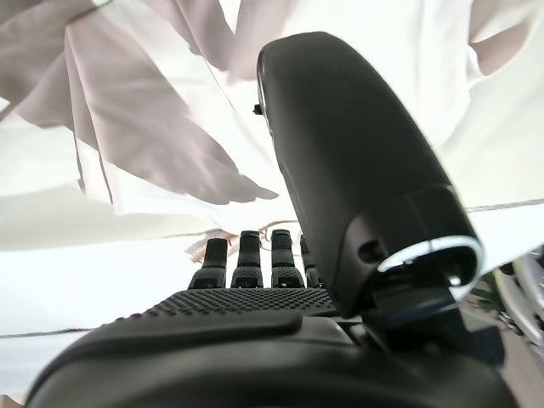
<question>Can you tell how far pixel <400, 327> is from the camera in m? No need to be exact.</question>
<answer>~0.05 m</answer>
